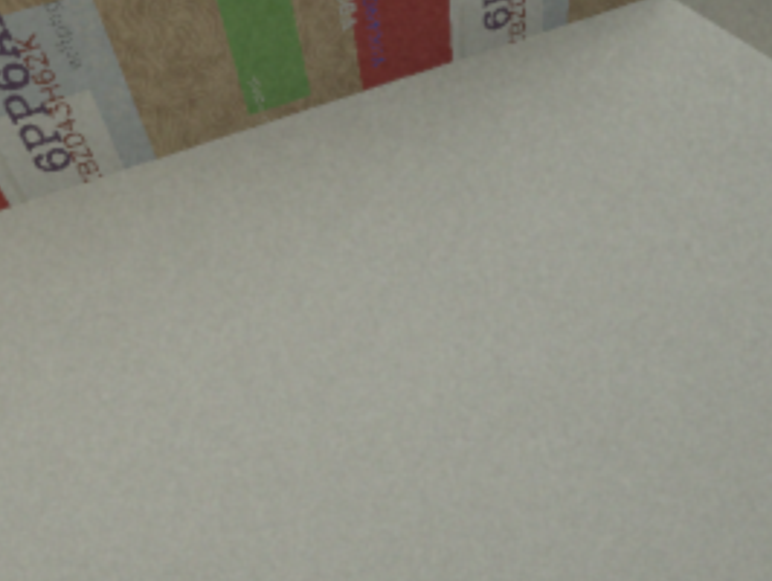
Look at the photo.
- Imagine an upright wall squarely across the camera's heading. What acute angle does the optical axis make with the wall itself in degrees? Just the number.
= 46
